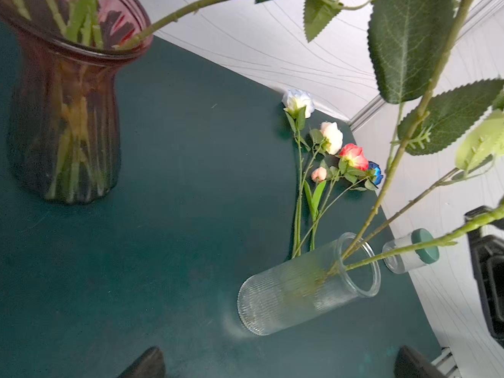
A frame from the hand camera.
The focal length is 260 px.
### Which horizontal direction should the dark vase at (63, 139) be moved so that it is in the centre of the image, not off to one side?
right

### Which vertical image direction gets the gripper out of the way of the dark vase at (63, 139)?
down

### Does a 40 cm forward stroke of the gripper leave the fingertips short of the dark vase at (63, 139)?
no

